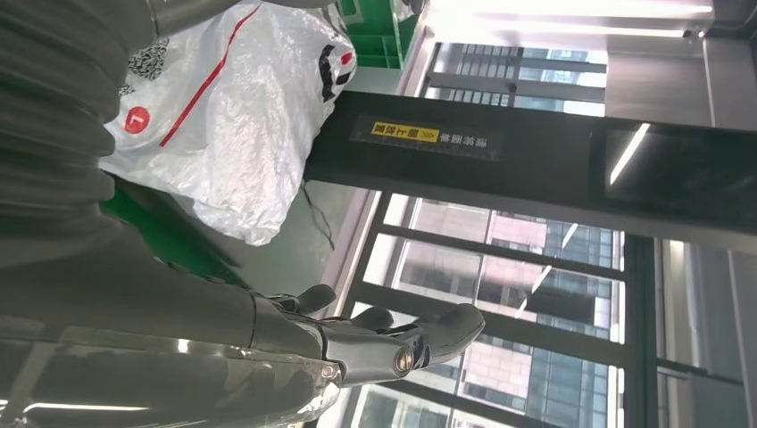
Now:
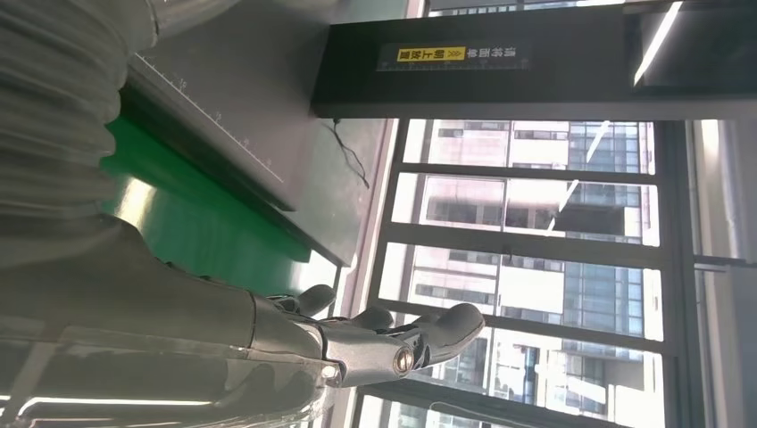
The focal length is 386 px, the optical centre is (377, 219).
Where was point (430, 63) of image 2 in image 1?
[403, 140]
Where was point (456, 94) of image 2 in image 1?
[425, 175]
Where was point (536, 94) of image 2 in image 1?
[504, 188]
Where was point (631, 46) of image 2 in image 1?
[599, 157]
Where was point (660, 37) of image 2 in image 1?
[626, 153]
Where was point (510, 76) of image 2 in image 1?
[480, 166]
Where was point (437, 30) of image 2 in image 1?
[414, 110]
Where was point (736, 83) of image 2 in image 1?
[695, 209]
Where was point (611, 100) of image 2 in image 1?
[580, 206]
